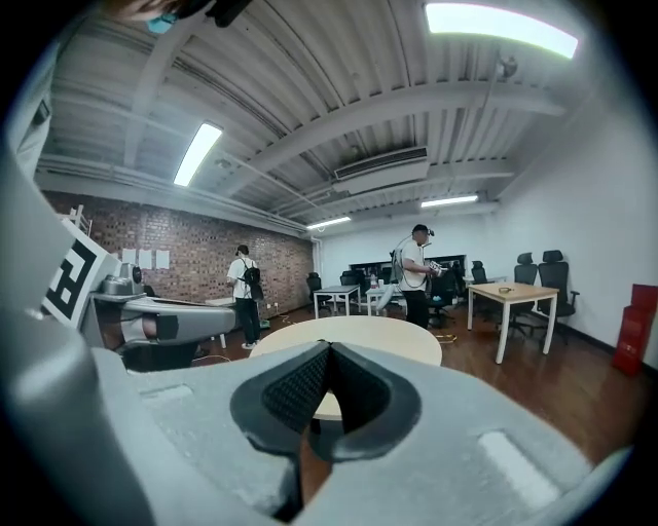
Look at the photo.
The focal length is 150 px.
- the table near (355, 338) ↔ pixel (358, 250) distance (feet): 14.5
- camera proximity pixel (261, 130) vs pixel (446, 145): pixel (261, 130)
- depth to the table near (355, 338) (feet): 2.9
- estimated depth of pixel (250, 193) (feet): 9.8
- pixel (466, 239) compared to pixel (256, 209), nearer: pixel (256, 209)
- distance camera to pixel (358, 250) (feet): 16.8
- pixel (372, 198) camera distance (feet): 13.0
